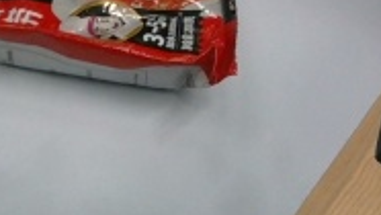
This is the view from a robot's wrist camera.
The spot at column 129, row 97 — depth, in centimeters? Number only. 21.8
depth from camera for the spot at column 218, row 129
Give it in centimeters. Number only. 21.5
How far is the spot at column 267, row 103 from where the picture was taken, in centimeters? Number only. 23.5
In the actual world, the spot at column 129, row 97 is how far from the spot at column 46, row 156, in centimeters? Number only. 5.3
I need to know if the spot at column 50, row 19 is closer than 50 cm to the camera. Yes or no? yes
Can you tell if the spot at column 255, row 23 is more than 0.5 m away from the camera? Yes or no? no
